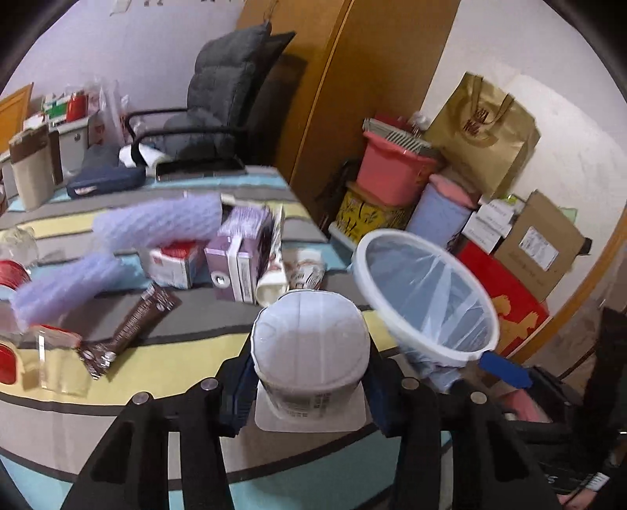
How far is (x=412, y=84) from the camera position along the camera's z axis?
0.633 m

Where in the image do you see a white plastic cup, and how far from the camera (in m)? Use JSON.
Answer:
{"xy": [309, 348], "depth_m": 0.085}

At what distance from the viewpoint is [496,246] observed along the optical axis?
1.914 ft

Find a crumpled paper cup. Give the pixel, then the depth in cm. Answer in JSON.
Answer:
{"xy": [297, 270], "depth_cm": 21.3}

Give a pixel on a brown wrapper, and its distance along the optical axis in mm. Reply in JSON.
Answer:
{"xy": [133, 329], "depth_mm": 137}

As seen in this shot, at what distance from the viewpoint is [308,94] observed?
0.521 meters

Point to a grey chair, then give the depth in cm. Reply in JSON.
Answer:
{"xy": [220, 102], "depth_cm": 43.7}

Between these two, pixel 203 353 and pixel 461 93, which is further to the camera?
pixel 461 93

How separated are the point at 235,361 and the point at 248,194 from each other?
11.79 inches

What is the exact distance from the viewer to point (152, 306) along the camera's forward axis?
15.7cm

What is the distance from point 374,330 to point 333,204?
711 millimetres

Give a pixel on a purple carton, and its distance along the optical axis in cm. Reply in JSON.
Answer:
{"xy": [234, 267], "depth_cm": 16.5}

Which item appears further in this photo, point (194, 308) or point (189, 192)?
point (189, 192)

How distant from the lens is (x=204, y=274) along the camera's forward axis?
0.673 feet

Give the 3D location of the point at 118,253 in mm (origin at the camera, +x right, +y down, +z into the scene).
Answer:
(-195, -22, 187)

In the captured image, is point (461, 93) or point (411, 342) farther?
point (461, 93)

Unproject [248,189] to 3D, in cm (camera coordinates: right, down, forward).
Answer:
(-9.7, -13.4, 35.2)

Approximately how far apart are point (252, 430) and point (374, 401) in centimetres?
9.0

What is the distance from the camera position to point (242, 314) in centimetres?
18.7

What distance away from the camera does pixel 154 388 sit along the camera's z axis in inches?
4.73

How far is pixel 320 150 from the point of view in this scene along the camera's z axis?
2.184 ft

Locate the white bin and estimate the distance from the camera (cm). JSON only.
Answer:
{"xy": [443, 348], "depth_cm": 20.9}
